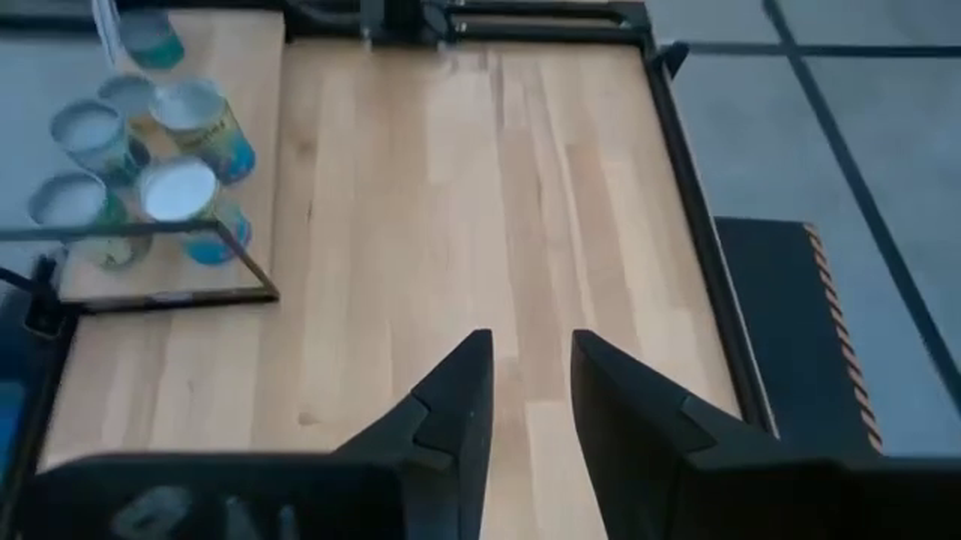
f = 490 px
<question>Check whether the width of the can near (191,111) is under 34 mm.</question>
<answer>No</answer>
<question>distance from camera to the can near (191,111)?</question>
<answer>471 mm</answer>
